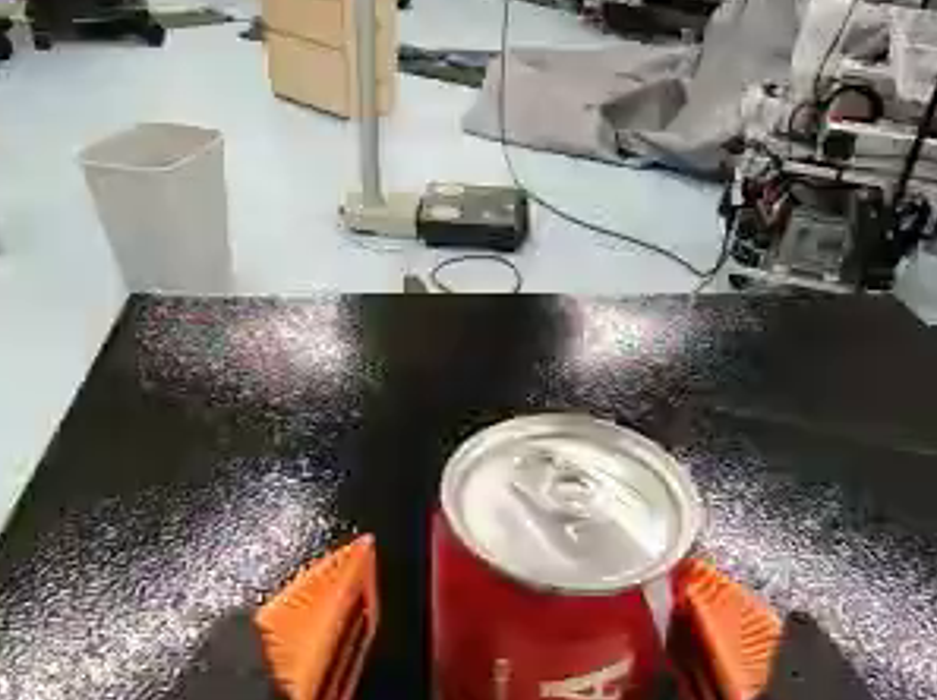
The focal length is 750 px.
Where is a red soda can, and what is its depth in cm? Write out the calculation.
Pixel: (569, 518)
Edges: (434, 599), (662, 663)
Apparent span = √((662 − 434)² + (663 − 599)²) = 237 px
Real span ≈ 5.3 cm
Distance from the camera = focal length × real span ÷ apparent span = 750 × 5.3 ÷ 237 = 16.8 cm
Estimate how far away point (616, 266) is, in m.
2.38
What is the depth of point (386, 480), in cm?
31.7
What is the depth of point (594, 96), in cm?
340.8
